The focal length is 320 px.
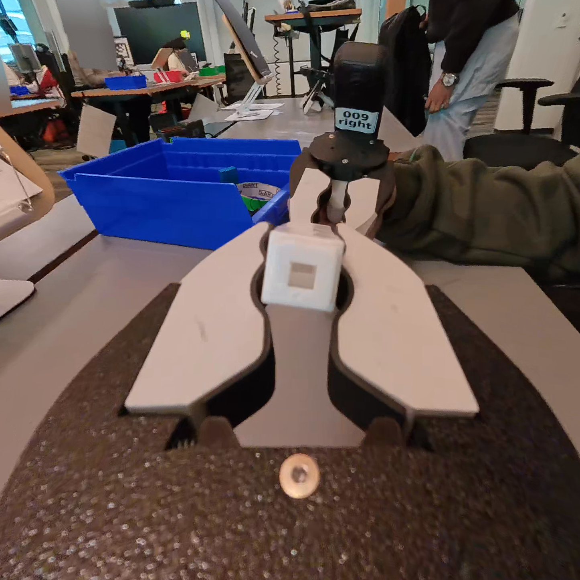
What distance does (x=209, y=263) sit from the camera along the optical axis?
4.00 inches

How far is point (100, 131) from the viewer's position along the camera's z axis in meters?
2.999

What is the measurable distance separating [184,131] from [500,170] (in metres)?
0.782

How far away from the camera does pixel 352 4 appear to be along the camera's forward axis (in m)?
2.255

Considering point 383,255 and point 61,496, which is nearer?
point 61,496

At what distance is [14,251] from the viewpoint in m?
0.485

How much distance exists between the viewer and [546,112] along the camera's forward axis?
3.220m

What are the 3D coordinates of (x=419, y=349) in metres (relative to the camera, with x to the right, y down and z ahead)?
(0.030, 0.013, 0.075)

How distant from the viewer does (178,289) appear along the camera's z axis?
93 millimetres

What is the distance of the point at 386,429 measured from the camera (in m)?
0.061

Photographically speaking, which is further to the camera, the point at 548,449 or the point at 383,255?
the point at 383,255

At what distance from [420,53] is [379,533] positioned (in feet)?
5.337

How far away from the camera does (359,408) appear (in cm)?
7.4

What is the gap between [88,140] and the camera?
9.776 feet

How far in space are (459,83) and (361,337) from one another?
54.92 inches

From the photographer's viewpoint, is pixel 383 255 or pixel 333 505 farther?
pixel 383 255

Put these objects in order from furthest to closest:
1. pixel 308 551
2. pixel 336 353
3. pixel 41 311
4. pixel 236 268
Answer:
pixel 41 311 → pixel 236 268 → pixel 336 353 → pixel 308 551

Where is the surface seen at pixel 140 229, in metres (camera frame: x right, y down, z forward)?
(-0.213, -0.090, 0.463)

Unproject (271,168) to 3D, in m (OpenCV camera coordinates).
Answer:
(-0.030, -0.212, 0.539)

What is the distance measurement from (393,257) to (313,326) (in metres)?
0.216

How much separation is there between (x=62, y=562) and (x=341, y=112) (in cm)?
32.0

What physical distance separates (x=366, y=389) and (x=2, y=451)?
29.2 centimetres

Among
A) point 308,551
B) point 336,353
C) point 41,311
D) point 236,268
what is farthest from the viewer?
point 41,311
